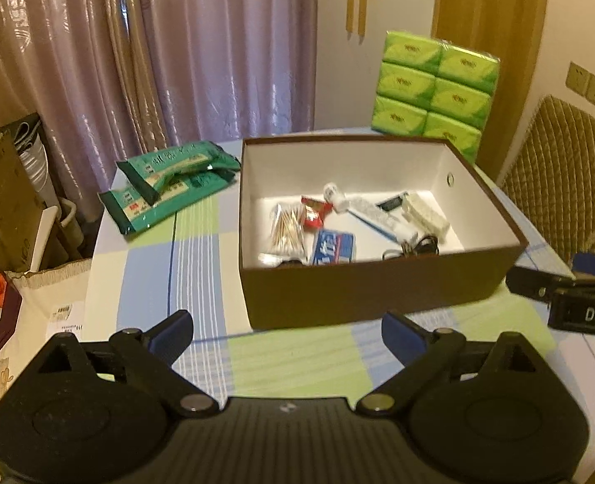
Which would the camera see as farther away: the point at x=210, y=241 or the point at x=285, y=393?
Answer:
point at x=210, y=241
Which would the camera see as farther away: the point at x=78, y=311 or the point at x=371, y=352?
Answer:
point at x=78, y=311
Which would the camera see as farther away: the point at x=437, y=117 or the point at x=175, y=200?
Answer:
point at x=437, y=117
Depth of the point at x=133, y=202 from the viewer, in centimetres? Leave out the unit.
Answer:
46.8
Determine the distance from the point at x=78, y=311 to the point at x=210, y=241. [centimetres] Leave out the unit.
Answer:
28.7
